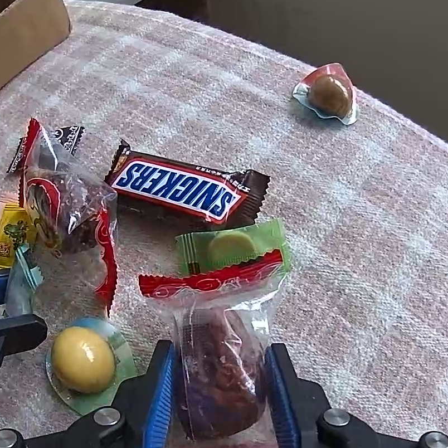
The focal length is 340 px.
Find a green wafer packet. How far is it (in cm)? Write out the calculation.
Pixel: (209, 251)
Endpoints: (179, 257), (287, 244)
Size in pixels = sqrt((287 - 179)^2 + (257 - 244)^2) = 109 px
True size ≈ 4.7 cm
Depth = focal length * true size / size in pixels = 340 * 4.7 / 109 = 14.7 cm
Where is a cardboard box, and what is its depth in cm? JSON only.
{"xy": [11, 19], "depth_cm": 17.6}
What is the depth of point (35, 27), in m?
0.20
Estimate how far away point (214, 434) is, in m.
0.10
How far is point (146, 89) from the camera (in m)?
0.20
